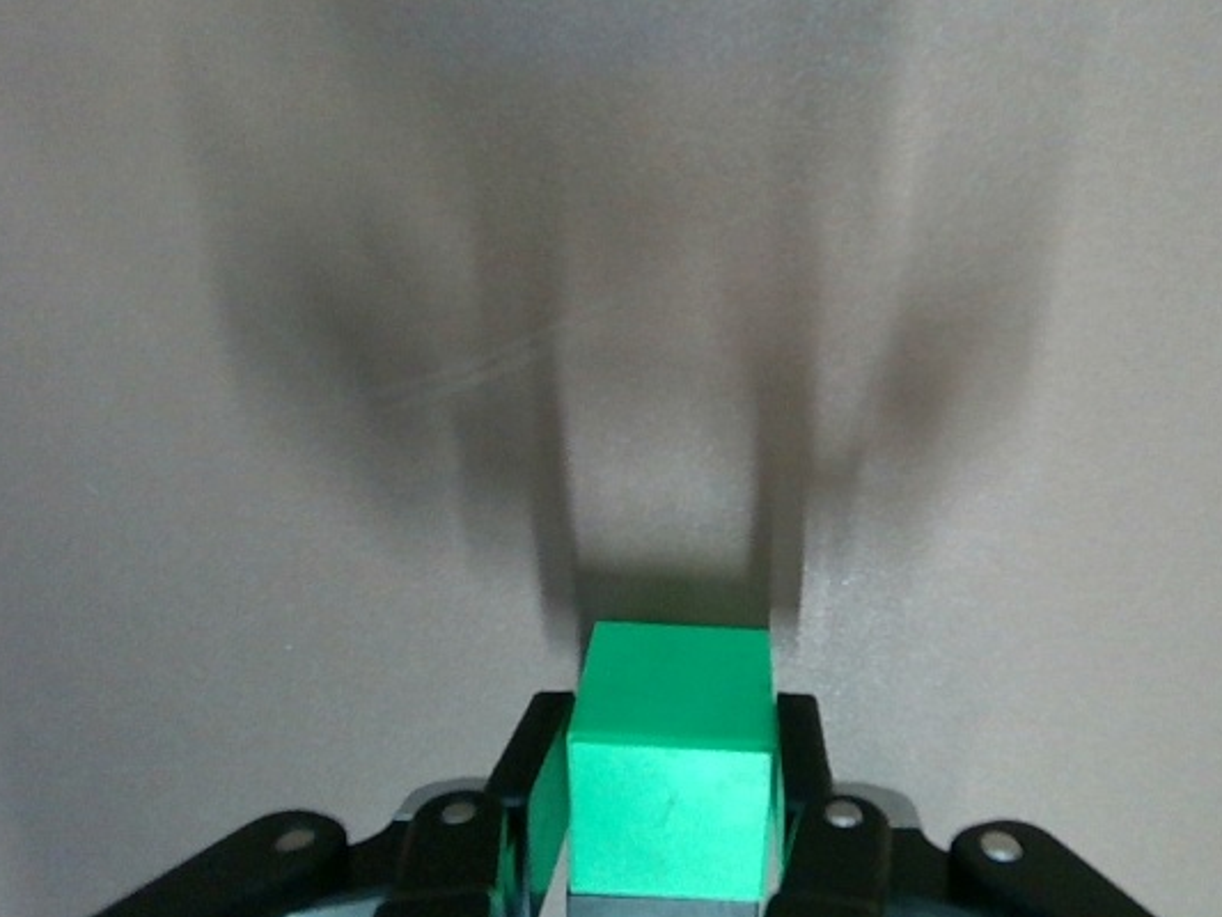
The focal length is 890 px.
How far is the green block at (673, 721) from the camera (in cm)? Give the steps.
True size ≈ 4.6 cm
Endpoints: (668, 896), (676, 627)
Apparent size = √((676 − 668)² + (896 − 627)²) = 269 px
Distance from the camera = focal length × true size / apparent size = 890 × 4.6 / 269 = 15.2 cm
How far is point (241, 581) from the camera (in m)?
0.18
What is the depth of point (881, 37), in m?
0.14
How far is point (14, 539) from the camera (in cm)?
17.5
